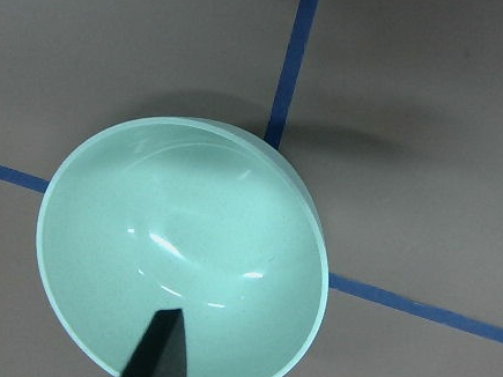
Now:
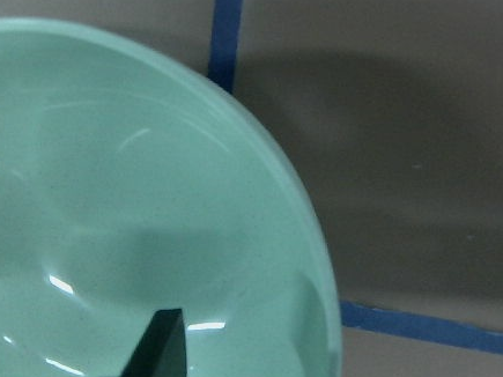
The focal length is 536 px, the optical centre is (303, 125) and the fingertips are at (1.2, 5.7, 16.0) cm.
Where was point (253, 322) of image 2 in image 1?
[277, 277]
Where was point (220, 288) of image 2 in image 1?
[259, 255]
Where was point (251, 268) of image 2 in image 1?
[279, 246]
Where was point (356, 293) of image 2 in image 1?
[338, 269]
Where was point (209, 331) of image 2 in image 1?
[252, 278]
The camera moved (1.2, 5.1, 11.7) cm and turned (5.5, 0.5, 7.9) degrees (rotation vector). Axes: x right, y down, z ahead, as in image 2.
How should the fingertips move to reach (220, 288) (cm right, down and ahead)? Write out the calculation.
Same point in image 1: (259, 255)
Lens distortion: small
Corrected for the turn = (259, 255) rotated by (-5.5, -0.5, -7.9) degrees = (275, 316)
Disparity in x = 275 - 220 = 55 px
Pixels from centre = 275 - 303 = -28 px
Depth = (focal length × move right - pixels from centre × move ahead) / disparity = (536 × 1.2 - (-28) × 11.7) / 55 = (643.2 - (-327.6)) / 55 = 970.8 / 55 = 17.7 cm
Right of the camera = (x - centre x) × depth / focal length = (220 - 303) × 17.7 / 536 = -2.7 cm
Down from the camera = (y - centre y) × depth / focal length = (288 - 125) × 17.7 / 536 = 5.4 cm
Offset = (right, down, depth) - fingertips = (-2.7, 5.4, 17.7) - (1.2, 5.7, 16.0) = (-3.9, -0.3, 1.7) cm
Between the fingers? no
